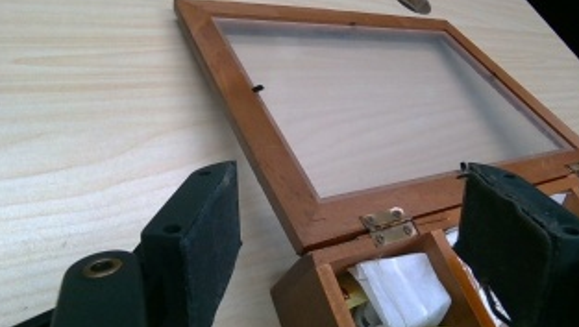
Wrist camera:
**Question:** Distance between the point at 256,272 and the point at 230,300 please
(Unit: millimetres) Answer in a sentence.
**Answer:** From the point at 256,272 to the point at 230,300 it is 18 millimetres.

**Question:** Tell me: the point at 84,60 or the point at 317,207, which is nearer the camera? Answer in a sentence.
**Answer:** In the depth comparison of the point at 84,60 and the point at 317,207, the closer one is the point at 317,207.

**Question:** Say whether the point at 230,300 is located less than 400 millimetres from the camera that shot this.
**Answer:** Yes

**Question:** At what distance from the camera does the point at 34,200 appear? (Unit: millimetres) Answer in a sentence.
**Answer:** Along the camera's viewing axis, the point at 34,200 is 180 millimetres out.

**Question:** Tell me the distance from the viewpoint to the point at 2,198. (Unit: millimetres) Answer in a sentence.
**Answer:** From where the picture was taken, the point at 2,198 is about 176 millimetres away.

